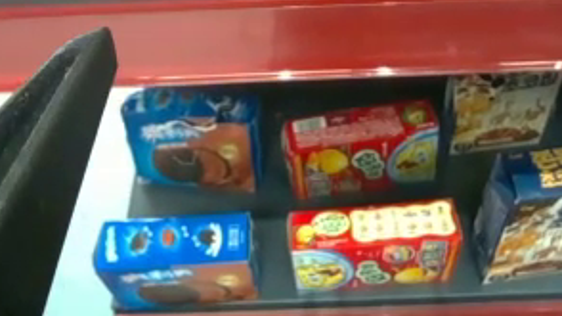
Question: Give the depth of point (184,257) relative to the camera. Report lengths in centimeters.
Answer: approximately 54.9 cm

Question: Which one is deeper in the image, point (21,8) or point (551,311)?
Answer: point (551,311)

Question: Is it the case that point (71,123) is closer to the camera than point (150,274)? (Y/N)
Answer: Y

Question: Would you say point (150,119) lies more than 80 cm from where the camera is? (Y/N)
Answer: N

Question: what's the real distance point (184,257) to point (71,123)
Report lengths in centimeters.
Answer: approximately 45.0 cm

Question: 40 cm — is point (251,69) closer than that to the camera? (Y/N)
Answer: Y

